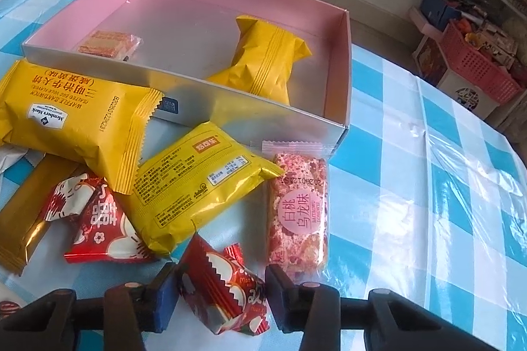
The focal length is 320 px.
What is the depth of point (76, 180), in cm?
16.4
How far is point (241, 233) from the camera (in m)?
0.186
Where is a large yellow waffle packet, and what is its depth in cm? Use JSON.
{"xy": [68, 119], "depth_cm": 15.8}
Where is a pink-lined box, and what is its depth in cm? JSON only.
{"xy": [343, 54], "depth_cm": 24.6}
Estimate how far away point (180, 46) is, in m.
0.272
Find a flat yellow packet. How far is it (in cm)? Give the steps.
Position in the image: (193, 180)
Edges: (133, 225), (245, 146)
Apparent size = sqrt((245 - 133)**2 + (225 - 146)**2) = 137 px
Physical size ~ 7.5 cm
Depth = focal length * physical size / apparent size = 320 * 7.5 / 137 = 17.5 cm
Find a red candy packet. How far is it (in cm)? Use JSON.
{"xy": [219, 299], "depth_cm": 11.6}
